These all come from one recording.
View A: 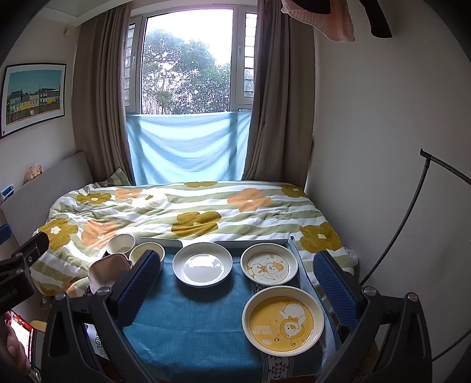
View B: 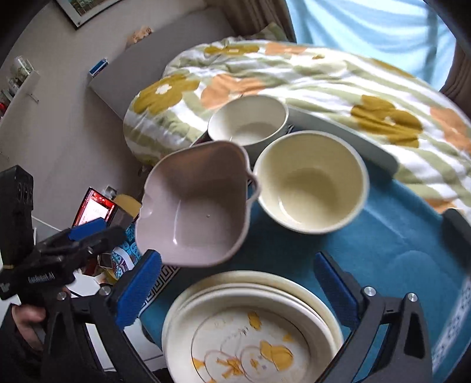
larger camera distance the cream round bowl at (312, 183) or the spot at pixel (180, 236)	spot at pixel (180, 236)
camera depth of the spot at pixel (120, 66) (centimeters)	64.6
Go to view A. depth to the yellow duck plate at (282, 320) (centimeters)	37.8
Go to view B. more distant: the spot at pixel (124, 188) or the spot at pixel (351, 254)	spot at pixel (124, 188)
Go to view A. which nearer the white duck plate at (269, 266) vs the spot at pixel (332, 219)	white duck plate at (269, 266)
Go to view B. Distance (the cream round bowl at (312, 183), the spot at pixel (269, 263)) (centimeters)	10.6
